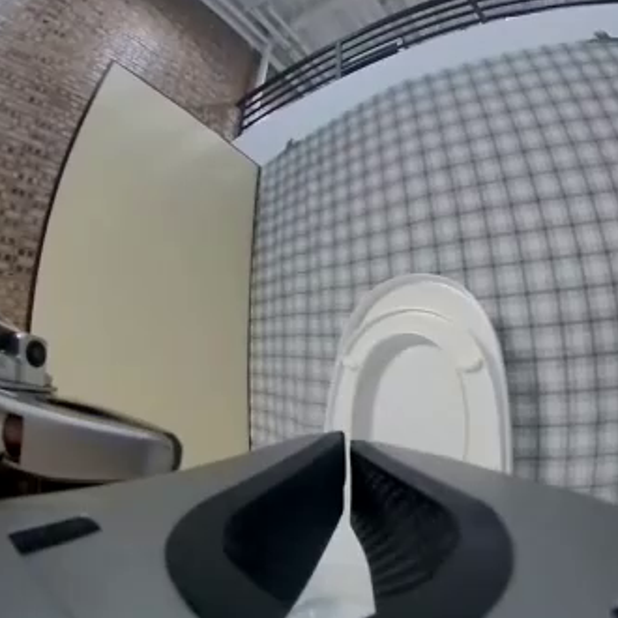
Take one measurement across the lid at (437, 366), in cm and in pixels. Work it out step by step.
Real size ≈ 34.1 cm
Edges: (340, 346), (507, 381)
Size in pixels = √((507 − 340)² + (381 − 346)²) = 171 px
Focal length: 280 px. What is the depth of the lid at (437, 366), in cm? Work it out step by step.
Distance from the camera = focal length × real size ÷ size in pixels = 280 × 34.1 ÷ 171 = 55.8 cm
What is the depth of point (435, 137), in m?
0.83
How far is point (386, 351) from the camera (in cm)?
60.1
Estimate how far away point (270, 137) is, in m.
2.48
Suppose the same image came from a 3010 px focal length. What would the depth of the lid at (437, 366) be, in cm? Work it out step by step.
Distance from the camera = focal length × real size ÷ size in pixels = 3010 × 34.1 ÷ 171 = 600.2 cm
